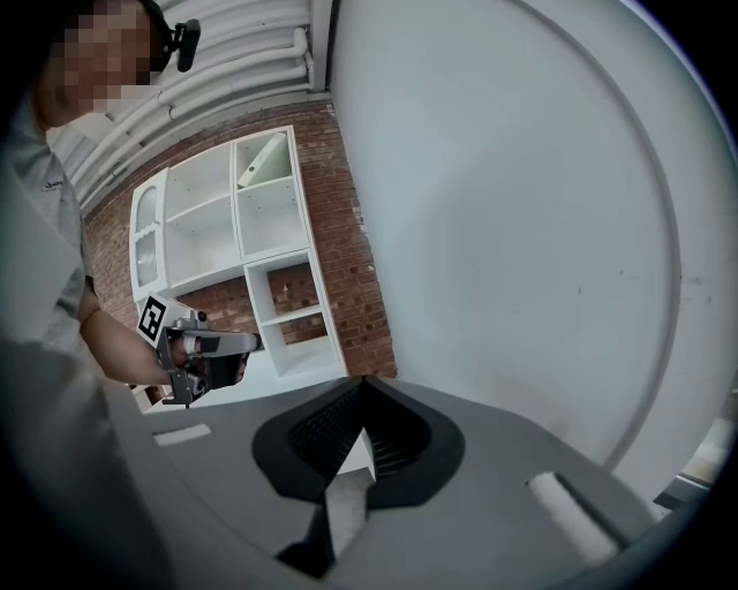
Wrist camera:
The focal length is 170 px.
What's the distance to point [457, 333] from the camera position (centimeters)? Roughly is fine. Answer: Around 44 centimeters.
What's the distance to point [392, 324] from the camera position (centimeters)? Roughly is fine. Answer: Around 96 centimeters.
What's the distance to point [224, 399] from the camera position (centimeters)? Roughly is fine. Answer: Around 54 centimeters.
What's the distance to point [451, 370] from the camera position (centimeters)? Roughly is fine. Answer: Around 50 centimeters.
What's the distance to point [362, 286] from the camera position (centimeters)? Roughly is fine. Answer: Around 101 centimeters.
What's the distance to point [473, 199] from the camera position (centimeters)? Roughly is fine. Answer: Around 28 centimeters.
